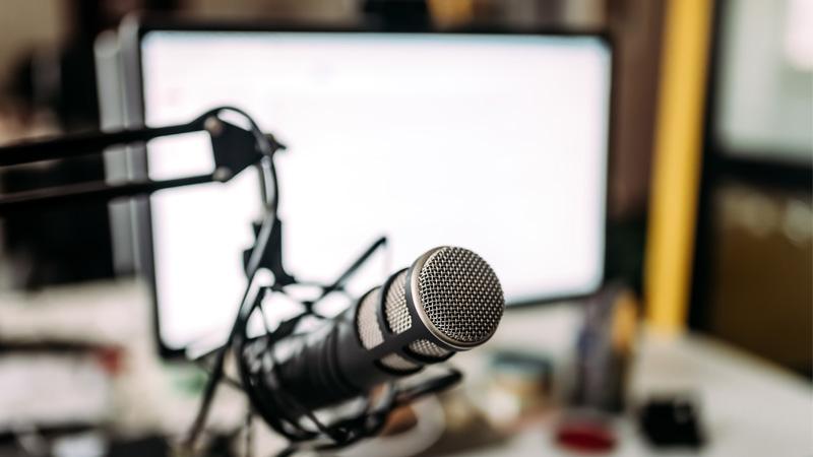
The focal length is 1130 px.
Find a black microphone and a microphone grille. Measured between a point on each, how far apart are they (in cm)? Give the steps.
Black microphone: pixel (382, 334), depth ~ 63.8 cm
Microphone grille: pixel (460, 295), depth ~ 60.0 cm
Difference across the image ~ 4.9 cm
Depth difference = 63.8 - 60.0 = 3.8 cm
Total distance = sqrt(difference across the image**2 + depth difference**2) = sqrt(4.9**2 + 3.8**2) = 6.2 cm
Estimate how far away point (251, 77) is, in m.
0.90
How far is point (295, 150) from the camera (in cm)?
92.1
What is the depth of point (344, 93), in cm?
92.9
